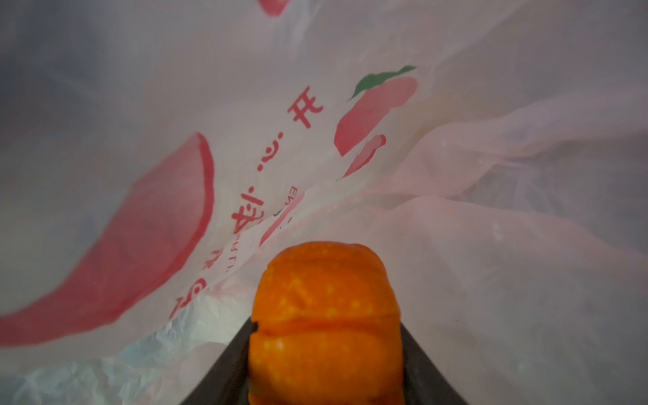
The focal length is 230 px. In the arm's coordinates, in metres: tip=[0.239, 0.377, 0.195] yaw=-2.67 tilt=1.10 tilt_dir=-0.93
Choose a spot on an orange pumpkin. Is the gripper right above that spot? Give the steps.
Orange pumpkin: at (325, 343)
Going straight down, the gripper lands at: (317, 325)
Offset right in the picture ~ 0.010 m
Offset up in the picture ~ -0.007 m
Picture right, in the arm's axes = (cos(yaw), sin(yaw)) = (cos(-2.67), sin(-2.67)) = (-0.891, -0.454)
Picture up, in the arm's axes = (-sin(yaw), cos(yaw)) = (0.454, -0.891)
Move = offset right * picture right + offset up * picture up = 0.010 * (-0.891, -0.454) + (-0.007) * (0.454, -0.891) = (-0.012, 0.002) m
Target = tip + move = (0.239, 0.377) + (-0.012, 0.002) = (0.227, 0.379) m
Length of the move = sqrt((-0.012)**2 + 0.002**2) = 0.012 m
Lined up (within 0.02 m)? 0.012 < 0.02, so yes
